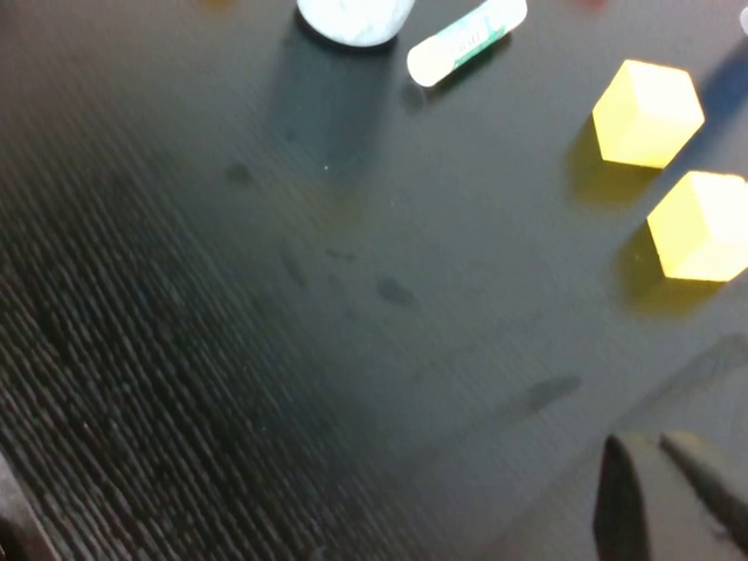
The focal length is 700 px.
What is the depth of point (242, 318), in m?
0.285
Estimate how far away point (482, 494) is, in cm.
27.1
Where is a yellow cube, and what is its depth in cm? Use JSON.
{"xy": [648, 113], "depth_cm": 35.1}
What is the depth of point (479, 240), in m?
0.332
